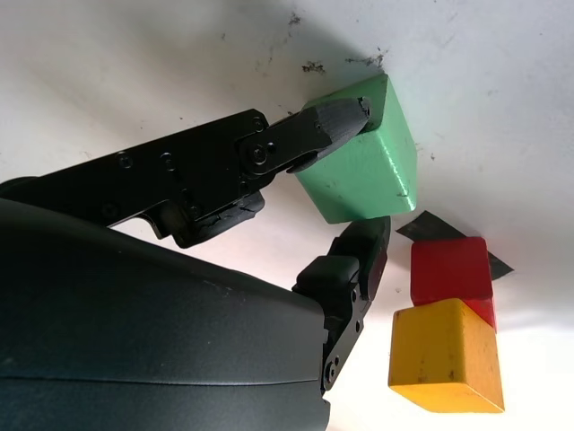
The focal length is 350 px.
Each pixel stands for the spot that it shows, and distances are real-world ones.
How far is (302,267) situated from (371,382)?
26.2 cm

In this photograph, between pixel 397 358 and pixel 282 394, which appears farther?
pixel 397 358

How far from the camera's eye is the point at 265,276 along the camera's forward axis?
342 millimetres

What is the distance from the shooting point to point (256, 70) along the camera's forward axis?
18.7 centimetres

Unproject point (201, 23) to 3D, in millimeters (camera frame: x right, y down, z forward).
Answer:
(-47, -96, 175)

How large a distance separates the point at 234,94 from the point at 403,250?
6.49 inches

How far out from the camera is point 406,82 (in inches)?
6.82

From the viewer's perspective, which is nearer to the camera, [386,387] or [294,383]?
[294,383]

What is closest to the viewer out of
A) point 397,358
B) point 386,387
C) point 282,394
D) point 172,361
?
point 172,361

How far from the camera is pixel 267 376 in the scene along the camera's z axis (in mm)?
78

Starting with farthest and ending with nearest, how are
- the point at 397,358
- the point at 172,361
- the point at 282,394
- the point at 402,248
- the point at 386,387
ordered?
the point at 386,387
the point at 402,248
the point at 397,358
the point at 282,394
the point at 172,361

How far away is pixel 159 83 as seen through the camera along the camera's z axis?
8.17 inches

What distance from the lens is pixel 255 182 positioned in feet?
0.320

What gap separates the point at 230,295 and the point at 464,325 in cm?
17.2

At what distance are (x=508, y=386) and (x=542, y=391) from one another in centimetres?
3.3

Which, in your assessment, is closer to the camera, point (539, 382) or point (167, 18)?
point (167, 18)

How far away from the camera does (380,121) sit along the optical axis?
0.468 feet

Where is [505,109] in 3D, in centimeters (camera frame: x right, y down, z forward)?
(10.4, -5.2, 17.2)

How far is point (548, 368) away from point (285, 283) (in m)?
0.273

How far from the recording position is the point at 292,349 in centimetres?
8.6

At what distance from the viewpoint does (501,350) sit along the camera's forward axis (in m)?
0.341

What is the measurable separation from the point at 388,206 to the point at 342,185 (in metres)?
0.023

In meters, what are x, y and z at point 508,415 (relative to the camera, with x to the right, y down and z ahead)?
(0.275, 0.255, 0.448)
